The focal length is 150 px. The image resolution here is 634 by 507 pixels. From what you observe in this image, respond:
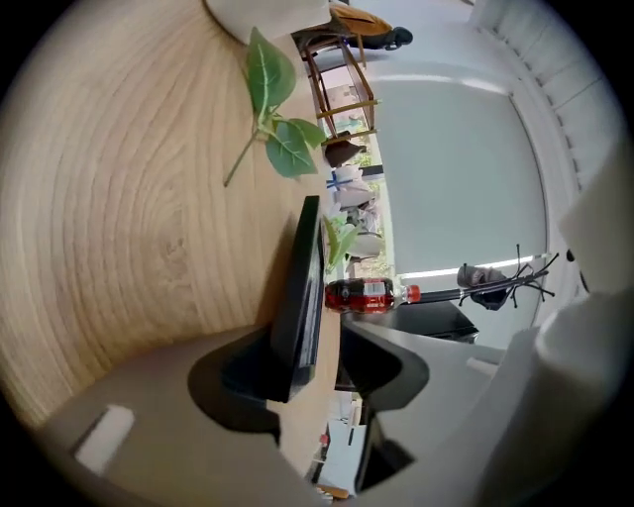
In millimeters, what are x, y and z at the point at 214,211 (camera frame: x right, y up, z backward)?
(-50, 20, -65)

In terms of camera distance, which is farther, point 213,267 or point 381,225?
point 381,225

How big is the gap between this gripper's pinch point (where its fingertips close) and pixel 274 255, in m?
0.064

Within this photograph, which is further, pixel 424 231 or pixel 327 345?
pixel 424 231

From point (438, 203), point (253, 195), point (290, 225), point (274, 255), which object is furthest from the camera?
point (438, 203)

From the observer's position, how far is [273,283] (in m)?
0.112

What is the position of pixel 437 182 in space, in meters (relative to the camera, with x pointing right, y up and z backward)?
(0.922, 0.519, -0.879)

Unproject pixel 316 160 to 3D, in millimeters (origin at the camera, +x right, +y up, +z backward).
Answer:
(4, 195, -293)

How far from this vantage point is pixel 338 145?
811 mm

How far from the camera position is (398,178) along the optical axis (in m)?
0.966

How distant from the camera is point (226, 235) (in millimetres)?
72

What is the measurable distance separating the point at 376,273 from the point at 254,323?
134.8 centimetres

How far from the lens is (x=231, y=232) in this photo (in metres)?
0.076

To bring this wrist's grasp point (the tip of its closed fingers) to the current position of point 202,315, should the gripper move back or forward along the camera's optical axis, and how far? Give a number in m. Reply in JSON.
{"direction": "back", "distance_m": 0.056}

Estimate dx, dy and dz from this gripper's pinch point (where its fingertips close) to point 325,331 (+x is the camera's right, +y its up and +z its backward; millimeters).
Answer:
(12, -94, -147)

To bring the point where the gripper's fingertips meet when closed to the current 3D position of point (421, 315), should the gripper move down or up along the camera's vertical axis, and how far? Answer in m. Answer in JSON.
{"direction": "down", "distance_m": 0.254}

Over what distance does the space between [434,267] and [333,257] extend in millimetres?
1142

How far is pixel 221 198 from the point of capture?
0.069 m

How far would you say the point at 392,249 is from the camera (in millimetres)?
1052

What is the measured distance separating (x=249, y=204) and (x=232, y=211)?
1.7 cm

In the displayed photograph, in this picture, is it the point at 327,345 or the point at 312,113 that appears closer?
the point at 327,345

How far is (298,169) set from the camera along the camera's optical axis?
0.517 feet

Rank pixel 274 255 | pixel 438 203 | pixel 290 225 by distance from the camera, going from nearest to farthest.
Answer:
pixel 274 255 → pixel 290 225 → pixel 438 203

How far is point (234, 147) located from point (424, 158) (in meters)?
1.361

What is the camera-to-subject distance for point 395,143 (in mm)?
927

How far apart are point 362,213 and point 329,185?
0.921ft

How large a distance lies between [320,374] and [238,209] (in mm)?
269
